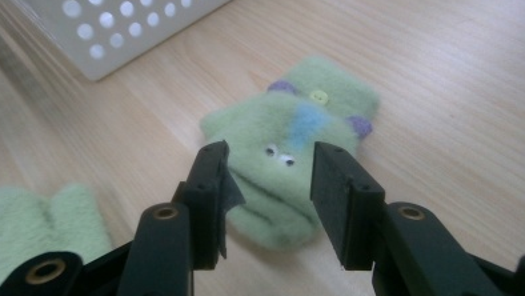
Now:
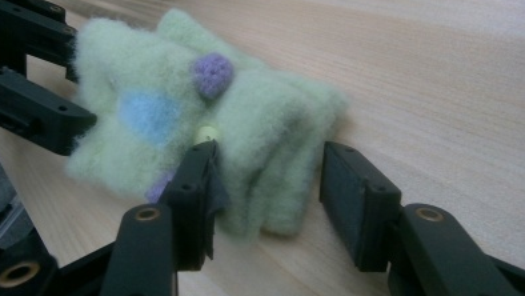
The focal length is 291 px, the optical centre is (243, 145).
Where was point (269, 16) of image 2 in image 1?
[158, 154]
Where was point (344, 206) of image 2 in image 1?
on the gripper
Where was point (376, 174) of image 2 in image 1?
on the gripper
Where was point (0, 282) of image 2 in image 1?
on the gripper
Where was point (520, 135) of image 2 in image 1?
out of view
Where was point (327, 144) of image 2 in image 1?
on the gripper
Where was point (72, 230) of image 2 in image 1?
out of view
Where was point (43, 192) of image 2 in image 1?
out of view
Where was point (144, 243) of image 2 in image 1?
on the gripper
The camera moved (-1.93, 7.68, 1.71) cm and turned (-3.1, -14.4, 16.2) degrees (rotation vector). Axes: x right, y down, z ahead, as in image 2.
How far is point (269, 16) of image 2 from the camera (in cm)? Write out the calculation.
Match in image 1: (158, 154)
Lens distortion: small
Without the rotation = (158, 154) rotated by (3.1, 14.4, -16.2) degrees = (236, 151)
Disparity in y = 151 - 16 = 135 px
Pixels from centre = 151 - 145 = 6 px
Depth = (focal length * move down - pixels from centre * move ahead) / disparity = (291 * 7.68 - 6 * 1.71) / 135 = (2234.88 - 10.26) / 135 = 2224.62 / 135 = 16.5 cm
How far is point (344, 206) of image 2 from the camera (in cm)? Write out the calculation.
Match in image 1: it moves with the camera, so can't triangulate
Depth by eye: about 7.8 cm
